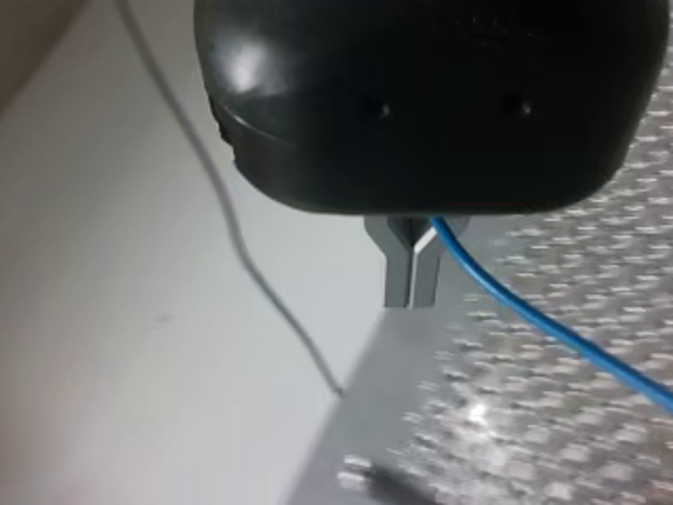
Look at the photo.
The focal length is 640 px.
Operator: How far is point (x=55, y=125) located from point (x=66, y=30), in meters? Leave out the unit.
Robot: 0.49
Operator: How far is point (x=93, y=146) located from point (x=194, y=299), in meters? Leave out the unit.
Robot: 0.72
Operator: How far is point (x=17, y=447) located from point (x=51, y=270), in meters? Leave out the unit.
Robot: 0.46
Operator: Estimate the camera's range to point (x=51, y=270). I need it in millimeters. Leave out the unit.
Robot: 1684
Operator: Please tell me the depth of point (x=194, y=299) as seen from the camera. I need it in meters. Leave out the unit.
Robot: 1.42
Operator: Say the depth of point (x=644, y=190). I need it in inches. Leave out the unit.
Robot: 14
